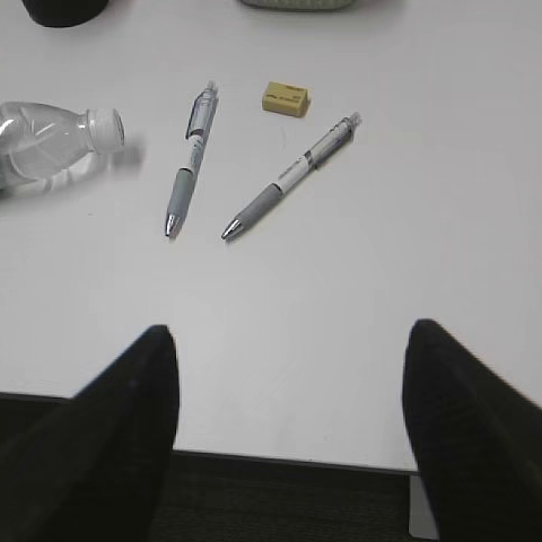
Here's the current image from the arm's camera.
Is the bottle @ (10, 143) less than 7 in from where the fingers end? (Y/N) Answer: N
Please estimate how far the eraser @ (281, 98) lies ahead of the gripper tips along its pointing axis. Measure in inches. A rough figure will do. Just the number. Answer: 14
